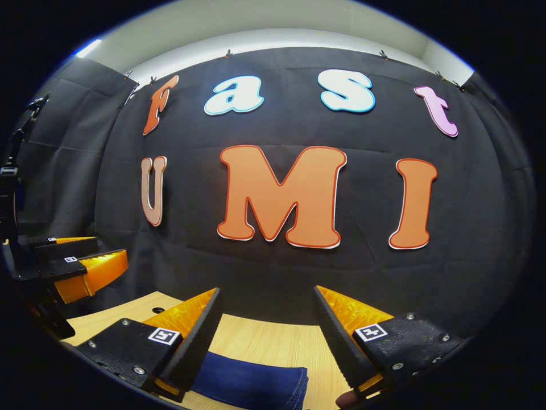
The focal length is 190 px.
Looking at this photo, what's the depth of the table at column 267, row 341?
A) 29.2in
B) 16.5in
B
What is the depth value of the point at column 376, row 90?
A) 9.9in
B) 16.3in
B
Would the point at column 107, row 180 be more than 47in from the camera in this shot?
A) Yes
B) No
B
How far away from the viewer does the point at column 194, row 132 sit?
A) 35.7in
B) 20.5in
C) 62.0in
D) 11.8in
B
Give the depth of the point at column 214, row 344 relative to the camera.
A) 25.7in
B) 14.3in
B
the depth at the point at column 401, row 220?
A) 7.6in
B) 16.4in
B
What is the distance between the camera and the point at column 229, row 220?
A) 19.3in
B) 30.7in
A
